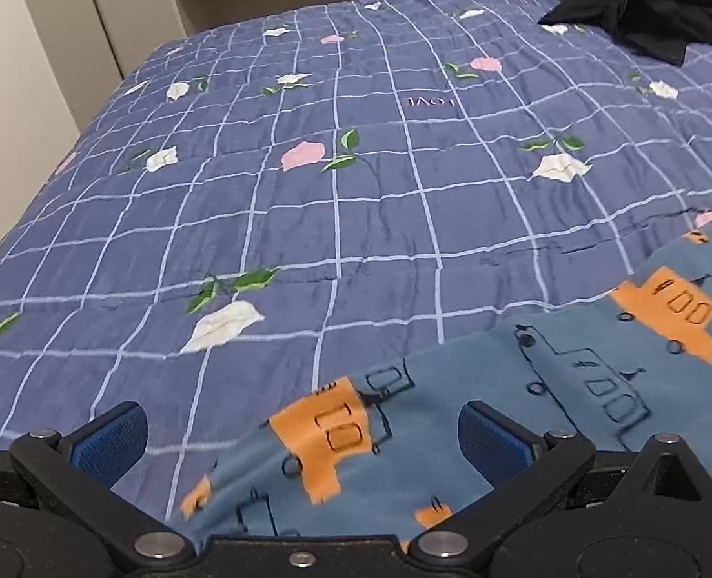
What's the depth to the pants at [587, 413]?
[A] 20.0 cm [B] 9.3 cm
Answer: A
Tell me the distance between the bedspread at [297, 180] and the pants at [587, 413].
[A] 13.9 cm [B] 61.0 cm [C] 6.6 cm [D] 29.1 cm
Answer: D
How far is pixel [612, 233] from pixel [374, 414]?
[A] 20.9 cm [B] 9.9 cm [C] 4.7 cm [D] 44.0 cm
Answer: A
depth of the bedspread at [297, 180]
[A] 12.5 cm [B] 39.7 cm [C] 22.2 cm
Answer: B
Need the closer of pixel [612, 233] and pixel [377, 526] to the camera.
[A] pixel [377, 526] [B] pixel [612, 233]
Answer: A
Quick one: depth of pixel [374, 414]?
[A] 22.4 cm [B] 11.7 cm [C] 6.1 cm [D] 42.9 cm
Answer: A
